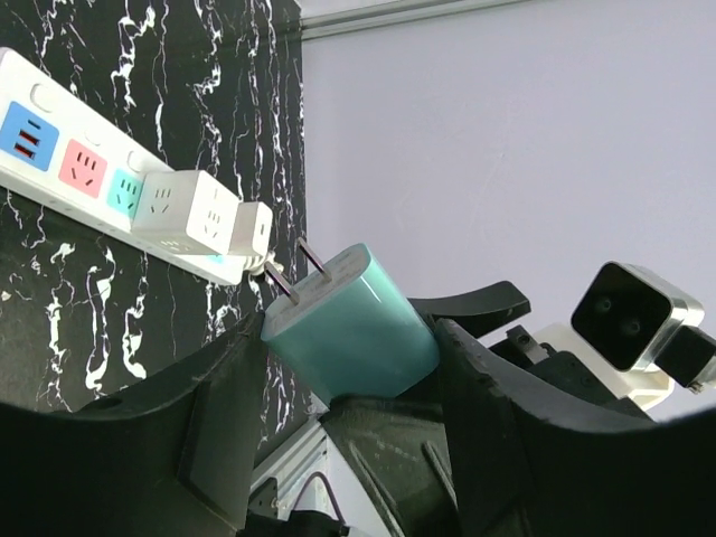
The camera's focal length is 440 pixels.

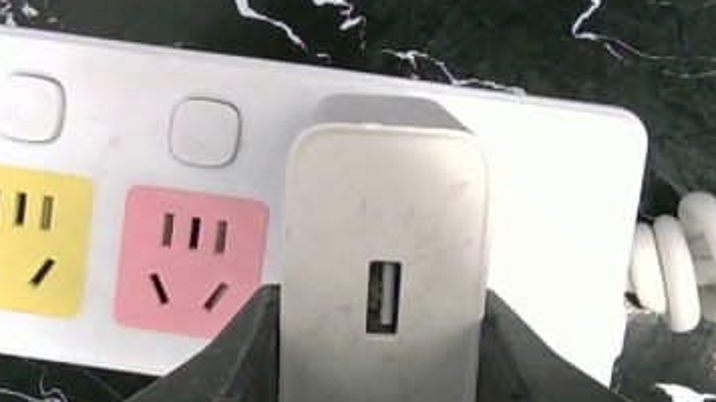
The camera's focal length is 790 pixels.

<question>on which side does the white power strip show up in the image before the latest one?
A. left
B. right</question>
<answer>A</answer>
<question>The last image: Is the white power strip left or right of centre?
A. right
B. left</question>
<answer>B</answer>
